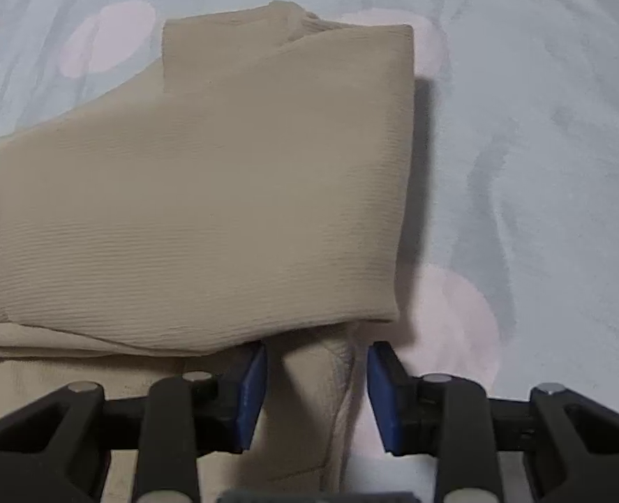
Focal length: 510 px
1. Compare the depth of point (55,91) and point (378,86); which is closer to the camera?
point (378,86)
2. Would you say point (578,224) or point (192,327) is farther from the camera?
point (578,224)
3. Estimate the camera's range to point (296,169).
175 mm
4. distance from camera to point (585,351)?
165 mm
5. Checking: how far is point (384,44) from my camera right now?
196 mm
